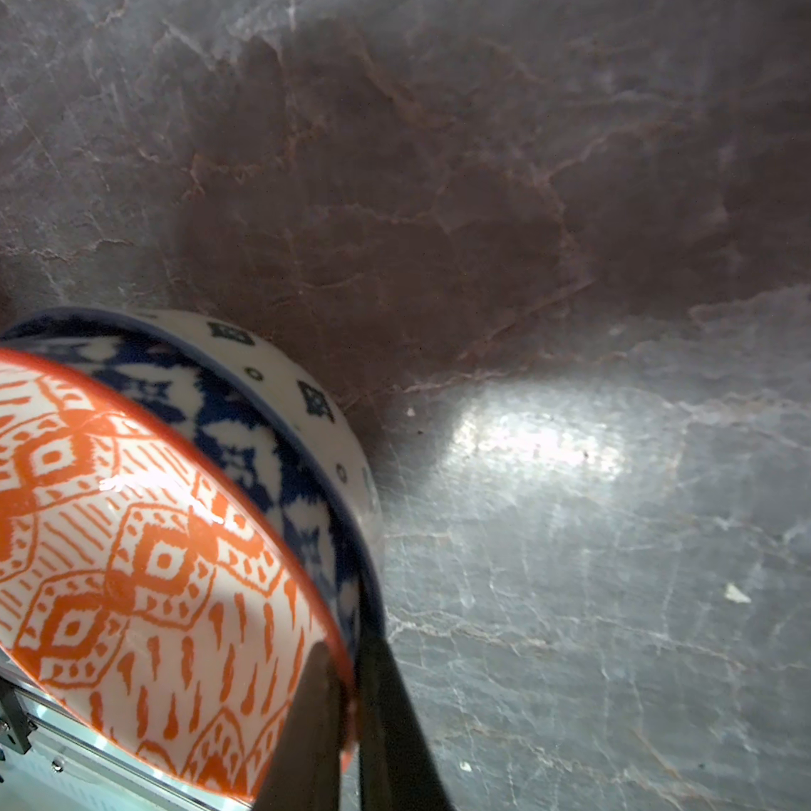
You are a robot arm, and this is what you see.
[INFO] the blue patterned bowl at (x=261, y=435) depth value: 0.08 m.
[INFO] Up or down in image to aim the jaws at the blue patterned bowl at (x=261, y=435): Up.
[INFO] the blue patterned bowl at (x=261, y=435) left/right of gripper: Left.
